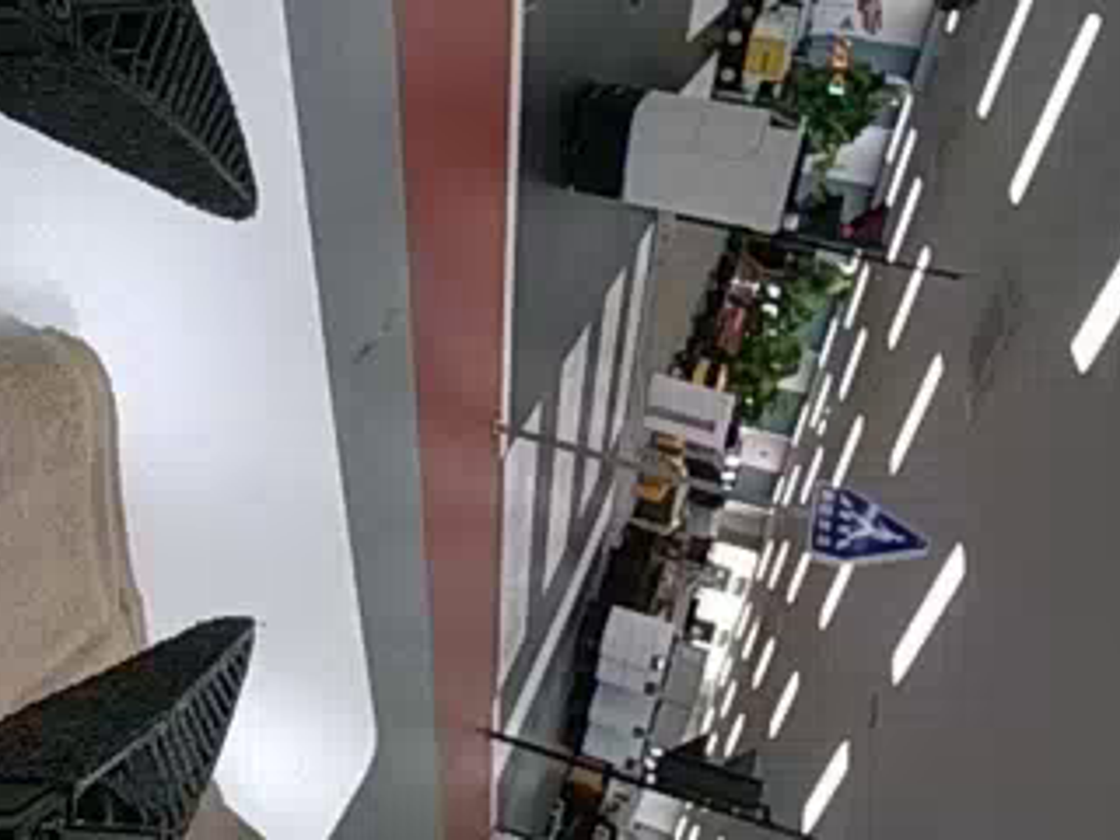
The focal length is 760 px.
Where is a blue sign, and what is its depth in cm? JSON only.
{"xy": [855, 533], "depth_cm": 323.6}
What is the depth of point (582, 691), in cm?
928.4
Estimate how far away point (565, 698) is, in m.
8.621
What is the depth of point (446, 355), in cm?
309.9
